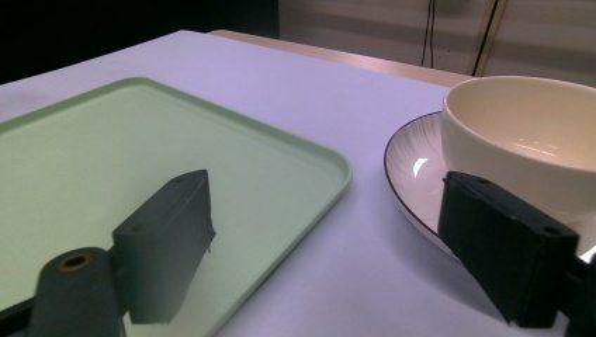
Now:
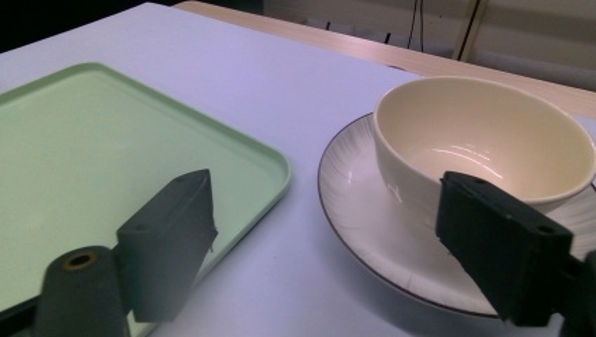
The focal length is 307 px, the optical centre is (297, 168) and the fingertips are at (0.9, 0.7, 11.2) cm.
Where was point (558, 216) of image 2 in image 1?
out of view
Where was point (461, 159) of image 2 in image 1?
[524, 156]
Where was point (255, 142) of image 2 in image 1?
[309, 143]
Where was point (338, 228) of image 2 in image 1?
[412, 220]
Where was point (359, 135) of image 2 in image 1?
[414, 136]
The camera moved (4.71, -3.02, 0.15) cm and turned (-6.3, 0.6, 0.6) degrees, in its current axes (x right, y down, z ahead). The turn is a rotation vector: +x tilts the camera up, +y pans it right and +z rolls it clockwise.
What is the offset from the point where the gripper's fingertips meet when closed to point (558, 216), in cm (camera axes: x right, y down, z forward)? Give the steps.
Same point in image 1: out of view, so can't triangulate
Depth ≈ 20.9 cm
Right of the camera ≈ 18.0 cm
Down from the camera ≈ 3.4 cm
Offset = (right, down, depth) − fingertips = (18.0, 3.4, 20.9) − (0.9, 0.7, 11.2) = (17.1, 2.7, 9.7) cm
If I closed now, would that point be between the fingertips? no
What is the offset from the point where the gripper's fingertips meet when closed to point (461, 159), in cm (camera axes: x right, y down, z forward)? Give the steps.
Same point in image 1: (524, 156)
Lens distortion: small
Without the rotation = (524, 156) rotated by (6.3, -0.6, -0.6) degrees = (521, 120)
Parallax in x = 521 − 461 = 60 px
Pixels from centre = 521 − 297 = 224 px
Depth = (focal length × move right − pixels from centre × move ahead) / parallax = (307 × 4.71 − 224 × 0.15) / 60 = (1445.97 − 33.6) / 60 = 1412.37 / 60 = 23.5 cm
Right of the camera = (x − centre x) × depth / focal length = (461 − 297) × 23.5 / 307 = 12.6 cm
Down from the camera = (y − centre y) × depth / focal length = (159 − 168) × 23.5 / 307 = -0.7 cm
Offset = (right, down, depth) − fingertips = (12.6, -0.7, 23.5) − (0.9, 0.7, 11.2) = (11.7, -1.4, 12.3) cm
If I closed now, would that point be between the fingertips? no
